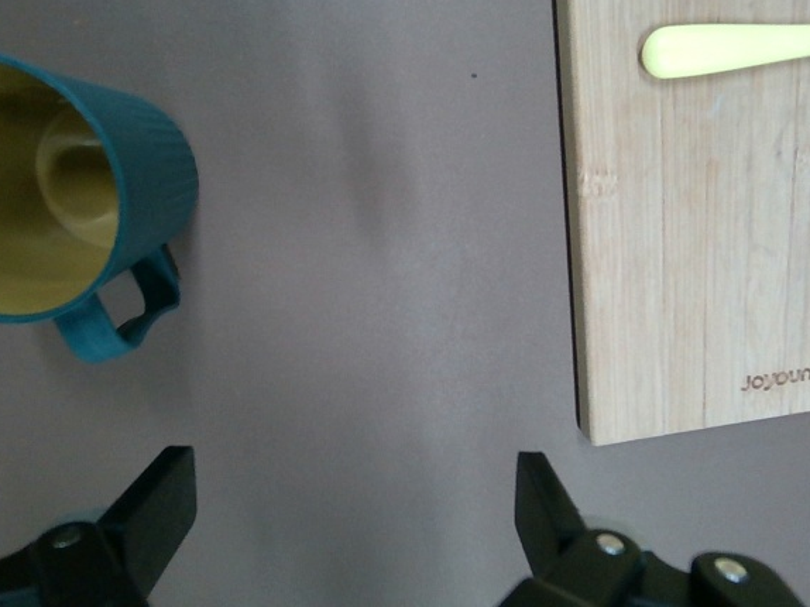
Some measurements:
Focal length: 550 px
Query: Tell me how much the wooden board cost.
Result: The photo doesn't show what the board cost, so I can't tell.
Query: My camera shows the cup at <41, 189>; should I move up or down in this frame to point straight at it?
Result: up
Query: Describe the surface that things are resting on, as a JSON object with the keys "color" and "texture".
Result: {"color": "grey", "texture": "smooth"}
Query: Should you shift left or right to be lined up with the cup at <41, 189>?
Result: left
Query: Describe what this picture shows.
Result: A blue mug with a yellowish inside lies on its side at the left of a grey surface, across from a light wooden board with a pale yellow-green handle-like object on it, while two black gripper fingers reach in from the bottom.
